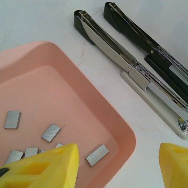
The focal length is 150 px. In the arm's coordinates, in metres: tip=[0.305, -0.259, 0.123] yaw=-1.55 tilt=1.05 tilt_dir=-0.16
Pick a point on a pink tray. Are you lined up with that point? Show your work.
Pink tray: pixel (108, 113)
Spot straight below the gripper: (92, 170)
Error right in the image ≈ 0.009 m
Error up in the image ≈ 0.060 m
Image right, in the arm's axes = (cos(yaw), sin(yaw)) = (cos(-1.55), sin(-1.55)) = (0.021, -1.000)
Image up, in the arm's axes = (-sin(yaw), cos(yaw)) = (1.000, 0.021)
Move = error right * image right + error up * image up = 0.009 * (0.021, -1.000) + 0.060 * (1.000, 0.021) = (0.060, -0.008) m
New position = tip + move = (0.305, -0.259) + (0.060, -0.008) = (0.365, -0.267) m
Distance to move = sqrt(0.060^2 + (-0.008)^2) = 0.061 m
Lined up (within 0.02 m)? 0.061 >= 0.02, so no
